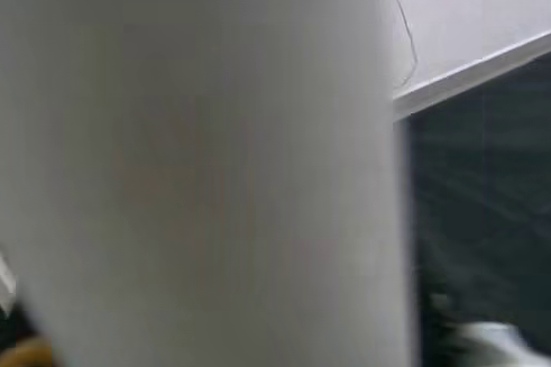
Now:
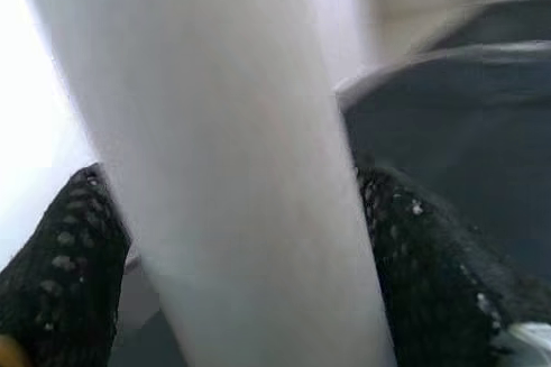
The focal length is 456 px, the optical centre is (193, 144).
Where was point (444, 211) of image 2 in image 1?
on the gripper
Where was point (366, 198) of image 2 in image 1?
on the gripper
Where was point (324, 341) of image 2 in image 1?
out of view
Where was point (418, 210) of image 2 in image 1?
on the gripper
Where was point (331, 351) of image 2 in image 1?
out of view
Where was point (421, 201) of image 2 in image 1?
on the gripper
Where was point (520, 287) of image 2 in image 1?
on the gripper
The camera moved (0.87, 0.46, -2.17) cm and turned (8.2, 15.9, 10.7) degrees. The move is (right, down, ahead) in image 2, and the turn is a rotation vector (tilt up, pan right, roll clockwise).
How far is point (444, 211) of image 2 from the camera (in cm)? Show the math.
In image 1: it moves with the camera, so can't triangulate
Estimated depth ~ 6.5 cm
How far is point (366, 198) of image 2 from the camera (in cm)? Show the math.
In image 1: it moves with the camera, so can't triangulate
Estimated depth ~ 7.3 cm
